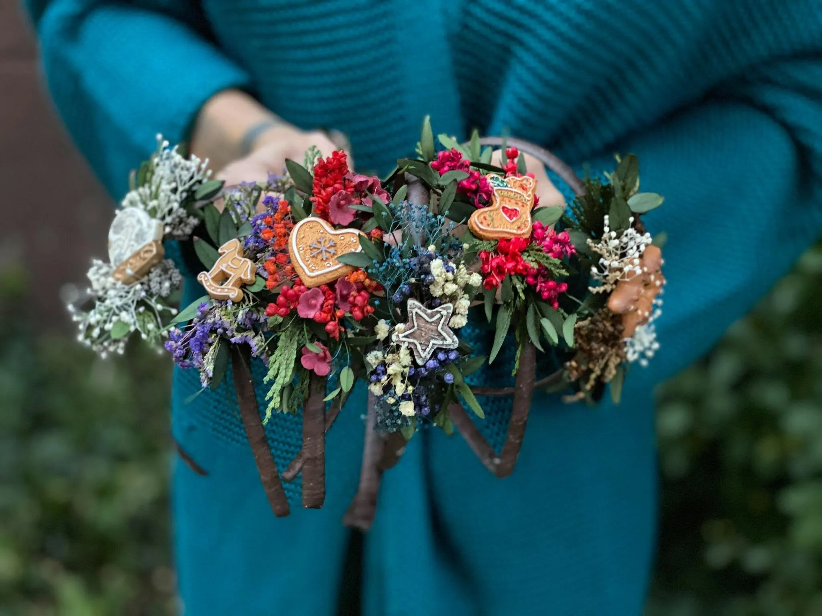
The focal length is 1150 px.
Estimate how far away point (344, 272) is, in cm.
72.0
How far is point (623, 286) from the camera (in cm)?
80.6
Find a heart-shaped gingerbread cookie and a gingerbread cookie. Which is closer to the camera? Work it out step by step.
Heart-shaped gingerbread cookie: pixel (320, 250), depth: about 71.9 cm
Gingerbread cookie: pixel (639, 292), depth: about 81.5 cm
Comparison: 71.9 < 81.5
Closer: heart-shaped gingerbread cookie
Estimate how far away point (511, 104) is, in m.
0.95
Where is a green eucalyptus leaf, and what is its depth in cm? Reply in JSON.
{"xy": [501, 330], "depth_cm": 74.6}
